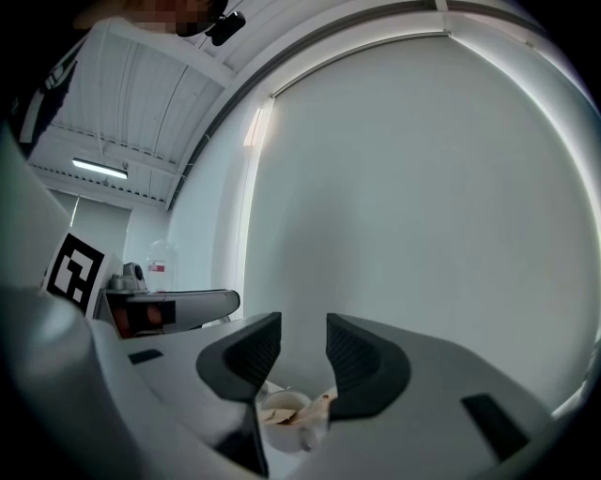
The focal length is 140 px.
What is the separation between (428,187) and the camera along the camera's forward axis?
0.956ft

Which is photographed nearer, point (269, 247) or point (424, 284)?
point (424, 284)

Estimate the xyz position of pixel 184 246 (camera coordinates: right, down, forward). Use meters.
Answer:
(-1.112, 0.047, 1.122)

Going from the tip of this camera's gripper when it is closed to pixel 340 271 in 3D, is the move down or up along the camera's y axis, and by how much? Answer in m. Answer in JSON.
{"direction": "down", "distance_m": 0.031}

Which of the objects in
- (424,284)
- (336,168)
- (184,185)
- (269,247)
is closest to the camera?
(424,284)

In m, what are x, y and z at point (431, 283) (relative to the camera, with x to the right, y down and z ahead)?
(0.307, 0.101, 0.260)

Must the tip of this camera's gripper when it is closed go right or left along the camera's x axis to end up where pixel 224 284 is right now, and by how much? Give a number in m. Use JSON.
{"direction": "left", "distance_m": 0.306}

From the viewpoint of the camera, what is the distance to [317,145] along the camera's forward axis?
1.687 feet

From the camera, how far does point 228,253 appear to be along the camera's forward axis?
0.556 m

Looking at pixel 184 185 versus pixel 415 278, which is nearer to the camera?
pixel 415 278

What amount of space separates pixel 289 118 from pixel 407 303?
3.333 feet

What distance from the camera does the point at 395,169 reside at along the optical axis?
13.60 inches

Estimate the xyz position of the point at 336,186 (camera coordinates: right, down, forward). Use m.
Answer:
(0.113, -0.179, 0.436)

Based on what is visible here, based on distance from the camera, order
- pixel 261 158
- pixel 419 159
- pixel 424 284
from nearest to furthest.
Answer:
1. pixel 424 284
2. pixel 419 159
3. pixel 261 158

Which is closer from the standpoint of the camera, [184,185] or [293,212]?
[293,212]

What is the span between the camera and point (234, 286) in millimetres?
553

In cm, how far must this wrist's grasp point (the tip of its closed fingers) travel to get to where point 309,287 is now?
32.4

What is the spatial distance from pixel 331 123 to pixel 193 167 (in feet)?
7.279

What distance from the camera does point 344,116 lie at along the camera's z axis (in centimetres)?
47.4

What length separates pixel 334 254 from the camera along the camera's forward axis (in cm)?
39.8

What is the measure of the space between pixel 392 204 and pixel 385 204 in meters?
0.020

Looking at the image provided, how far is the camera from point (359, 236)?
0.373 meters

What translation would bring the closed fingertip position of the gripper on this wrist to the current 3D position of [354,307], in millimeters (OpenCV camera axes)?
(144, 120, 233)

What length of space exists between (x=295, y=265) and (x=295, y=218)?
0.163m

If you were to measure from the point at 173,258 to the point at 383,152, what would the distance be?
195.0 centimetres

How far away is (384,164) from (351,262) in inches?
12.29

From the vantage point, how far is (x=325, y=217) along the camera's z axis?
436 millimetres
